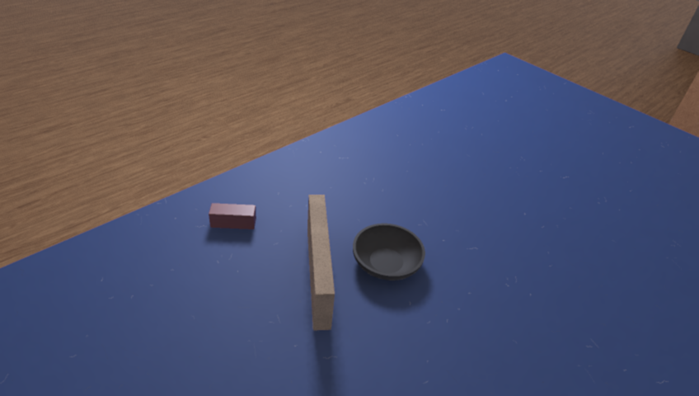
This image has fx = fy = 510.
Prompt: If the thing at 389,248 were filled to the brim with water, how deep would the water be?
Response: 1.1 inches

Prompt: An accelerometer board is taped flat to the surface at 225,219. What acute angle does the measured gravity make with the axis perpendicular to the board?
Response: 90°

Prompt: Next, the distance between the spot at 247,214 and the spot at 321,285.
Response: 8.5 inches

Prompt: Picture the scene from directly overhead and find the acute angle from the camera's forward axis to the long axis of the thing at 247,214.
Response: 85°

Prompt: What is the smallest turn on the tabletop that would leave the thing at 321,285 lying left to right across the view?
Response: 84°

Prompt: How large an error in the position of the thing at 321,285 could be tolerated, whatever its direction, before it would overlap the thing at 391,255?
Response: 1.6 inches

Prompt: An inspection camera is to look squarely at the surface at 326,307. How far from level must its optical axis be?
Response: 0°

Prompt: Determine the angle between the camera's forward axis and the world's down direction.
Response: 50°

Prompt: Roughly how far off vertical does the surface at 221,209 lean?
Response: 89°

